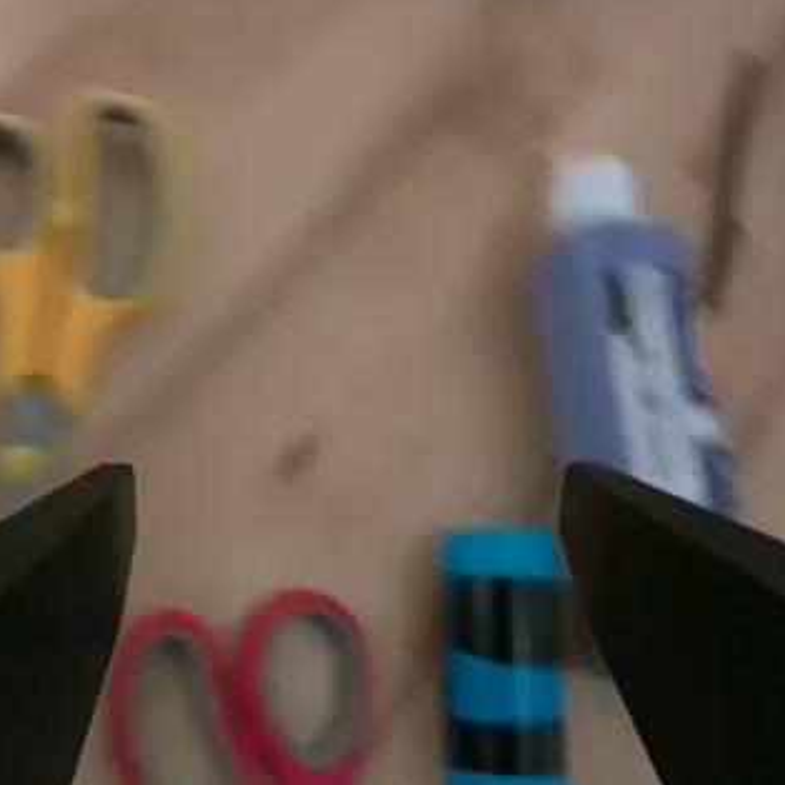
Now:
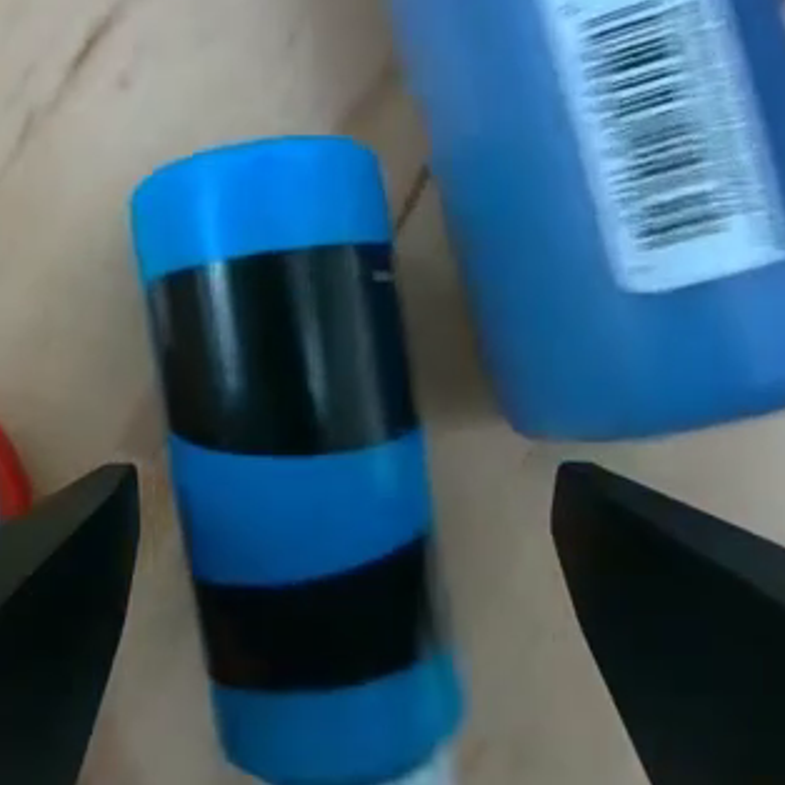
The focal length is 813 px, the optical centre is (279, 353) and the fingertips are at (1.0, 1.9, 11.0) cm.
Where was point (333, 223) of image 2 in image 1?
[531, 569]
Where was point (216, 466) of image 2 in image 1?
[469, 661]
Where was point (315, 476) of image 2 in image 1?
[510, 675]
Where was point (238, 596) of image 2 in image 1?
[470, 724]
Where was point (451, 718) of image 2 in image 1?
out of view
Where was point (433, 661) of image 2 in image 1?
[552, 777]
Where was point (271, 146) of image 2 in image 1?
[509, 531]
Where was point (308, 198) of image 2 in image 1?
[523, 557]
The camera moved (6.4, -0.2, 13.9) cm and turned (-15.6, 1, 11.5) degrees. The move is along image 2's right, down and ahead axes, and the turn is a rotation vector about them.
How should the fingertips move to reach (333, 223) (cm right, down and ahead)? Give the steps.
Same point in image 1: (531, 569)
Lens distortion: small
Corrected for the turn = (531, 569) rotated by (15.6, -1, -11.5) degrees = (524, 293)
Parallax in x = 524 - 333 = 191 px
Pixels from centre = 524 - 279 = 245 px
Depth = (focal length × move right - pixels from centre × move ahead) / parallax = (813 × 6.4 - 245 × 13.9) / 191 = (5203.2 - 3405.5) / 191 = 1797.7 / 191 = 9.4 cm
Right of the camera = (x - centre x) × depth / focal length = (333 - 279) × 9.4 / 813 = 0.6 cm
Down from the camera = (y - centre y) × depth / focal length = (223 - 353) × 9.4 / 813 = -1.5 cm
From the fingertips = (right, down, depth) - fingertips = (0.6, -1.5, 9.4) - (1.0, 1.9, 11.0) = (-0.4, -3.4, -1.6) cm
Is that point where the fingertips would close? no
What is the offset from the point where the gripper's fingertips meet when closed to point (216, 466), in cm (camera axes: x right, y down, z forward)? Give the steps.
Same point in image 1: (469, 661)
Lens distortion: small
Corrected for the turn = (469, 661) rotated by (15.6, -1, -11.5) degrees = (477, 388)
Parallax in x = 477 - 216 = 261 px
Pixels from centre = 477 - 279 = 198 px
Depth = (focal length × move right - pixels from centre × move ahead) / parallax = (813 × 6.4 - 198 × 13.9) / 261 = (5203.2 - 2752.2) / 261 = 2451 / 261 = 9.4 cm
Right of the camera = (x - centre x) × depth / focal length = (216 - 279) × 9.4 / 813 = -0.7 cm
Down from the camera = (y - centre y) × depth / focal length = (466 - 353) × 9.4 / 813 = 1.3 cm
From the fingertips = (right, down, depth) - fingertips = (-0.7, 1.3, 9.4) - (1.0, 1.9, 11.0) = (-1.7, -0.6, -1.6) cm
Is that point where the fingertips would close? maybe
